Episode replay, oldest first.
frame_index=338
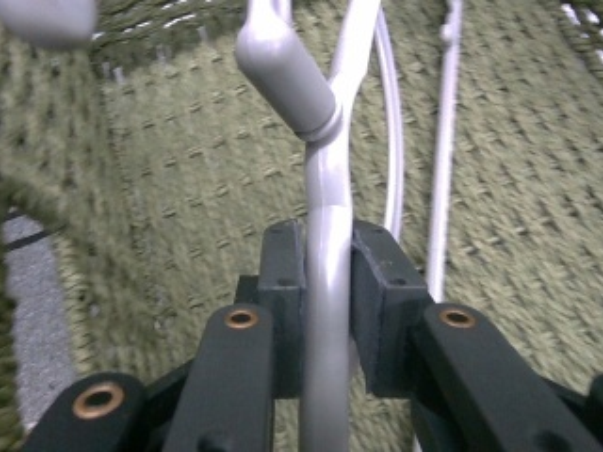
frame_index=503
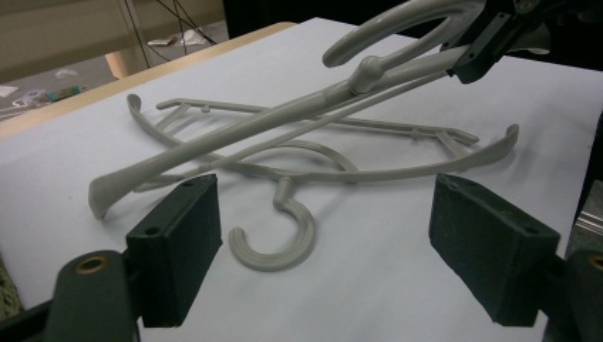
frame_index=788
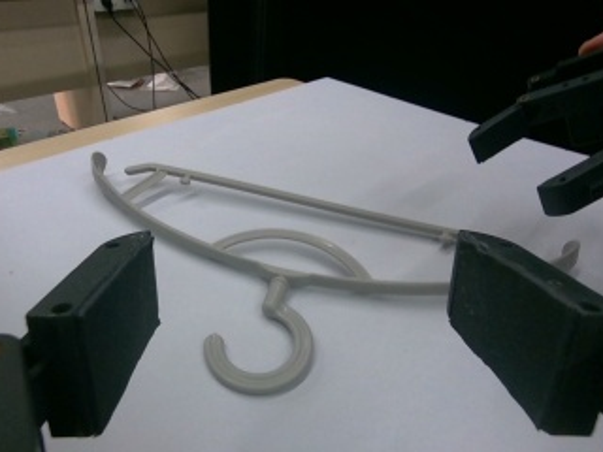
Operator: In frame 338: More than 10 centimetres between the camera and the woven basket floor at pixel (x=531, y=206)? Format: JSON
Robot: {"estimate": true}
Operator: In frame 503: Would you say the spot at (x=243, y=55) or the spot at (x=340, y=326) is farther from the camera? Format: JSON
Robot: {"estimate": "spot at (x=243, y=55)"}
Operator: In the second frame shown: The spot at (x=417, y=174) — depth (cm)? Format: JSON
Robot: {"estimate_cm": 26.6}
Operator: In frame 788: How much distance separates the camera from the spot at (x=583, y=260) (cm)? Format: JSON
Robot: {"estimate_cm": 34.2}
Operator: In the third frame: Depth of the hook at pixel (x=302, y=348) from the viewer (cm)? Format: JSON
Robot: {"estimate_cm": 24.2}
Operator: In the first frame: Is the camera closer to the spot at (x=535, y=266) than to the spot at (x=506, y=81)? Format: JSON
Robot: {"estimate": true}
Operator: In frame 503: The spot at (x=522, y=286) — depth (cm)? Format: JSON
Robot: {"estimate_cm": 6.8}
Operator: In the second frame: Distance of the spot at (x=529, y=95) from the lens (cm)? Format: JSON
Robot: {"estimate_cm": 38.7}
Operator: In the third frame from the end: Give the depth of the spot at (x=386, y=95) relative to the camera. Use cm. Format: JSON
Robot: {"estimate_cm": 21.2}
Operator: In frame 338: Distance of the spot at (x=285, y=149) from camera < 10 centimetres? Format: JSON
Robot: {"estimate": false}
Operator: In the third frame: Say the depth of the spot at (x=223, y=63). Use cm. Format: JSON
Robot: {"estimate_cm": 140.9}
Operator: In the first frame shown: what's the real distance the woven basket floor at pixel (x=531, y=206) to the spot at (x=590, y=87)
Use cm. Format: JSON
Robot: {"estimate_cm": 7.4}
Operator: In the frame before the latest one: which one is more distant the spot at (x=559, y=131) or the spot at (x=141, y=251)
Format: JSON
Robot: {"estimate": "spot at (x=559, y=131)"}
